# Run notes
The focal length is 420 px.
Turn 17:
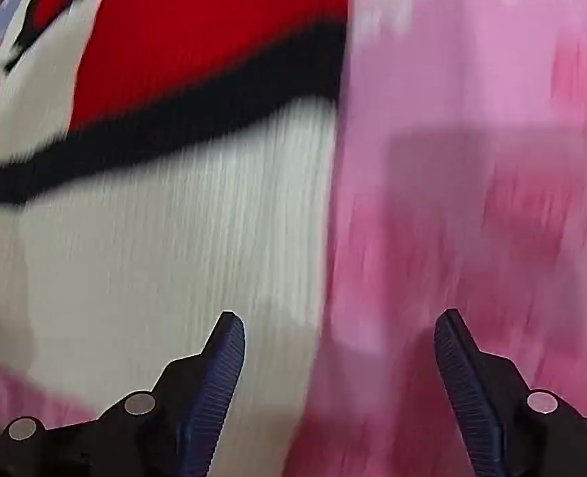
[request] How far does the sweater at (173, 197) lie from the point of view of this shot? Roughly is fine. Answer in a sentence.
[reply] In this image, the depth of the sweater at (173, 197) is roughly 21 cm.
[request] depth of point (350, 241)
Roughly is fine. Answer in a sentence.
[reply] Seen from the camera, point (350, 241) lies at a depth of 16 cm.
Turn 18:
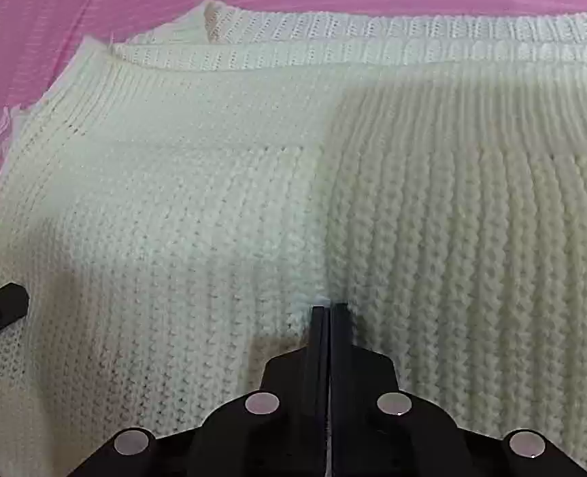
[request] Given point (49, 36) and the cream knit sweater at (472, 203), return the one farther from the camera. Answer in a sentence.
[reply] Ranking point (49, 36) and the cream knit sweater at (472, 203) by depth, the farther comes out as point (49, 36).
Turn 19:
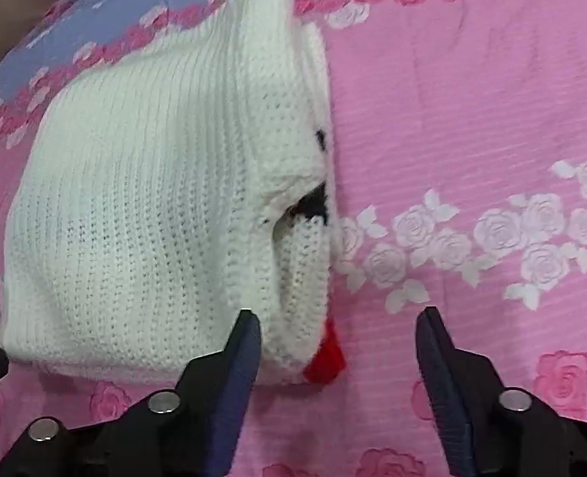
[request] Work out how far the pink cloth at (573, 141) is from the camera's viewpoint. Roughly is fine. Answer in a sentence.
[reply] Along the camera's viewing axis, the pink cloth at (573, 141) is 20 cm out.
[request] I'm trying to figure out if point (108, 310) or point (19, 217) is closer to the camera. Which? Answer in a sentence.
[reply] When point (108, 310) and point (19, 217) are compared by distance to the camera, the closer is point (108, 310).
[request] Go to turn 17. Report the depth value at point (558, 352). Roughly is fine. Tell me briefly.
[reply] Point (558, 352) sits 12 cm from the camera.
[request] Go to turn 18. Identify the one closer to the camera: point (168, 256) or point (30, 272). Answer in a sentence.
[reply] Looking at point (168, 256) and point (30, 272), what sits nearer the lens is point (168, 256).
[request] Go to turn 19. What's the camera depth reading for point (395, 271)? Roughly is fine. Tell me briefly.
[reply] Point (395, 271) sits 21 cm from the camera.
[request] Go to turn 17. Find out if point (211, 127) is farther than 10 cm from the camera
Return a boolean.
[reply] True
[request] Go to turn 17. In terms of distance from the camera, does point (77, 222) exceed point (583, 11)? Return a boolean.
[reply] True
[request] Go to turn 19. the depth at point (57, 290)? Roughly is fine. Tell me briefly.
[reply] The image puts point (57, 290) at a depth of 22 cm.
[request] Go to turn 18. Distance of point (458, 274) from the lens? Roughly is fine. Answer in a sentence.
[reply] From where the picture was taken, point (458, 274) is about 10 cm away.
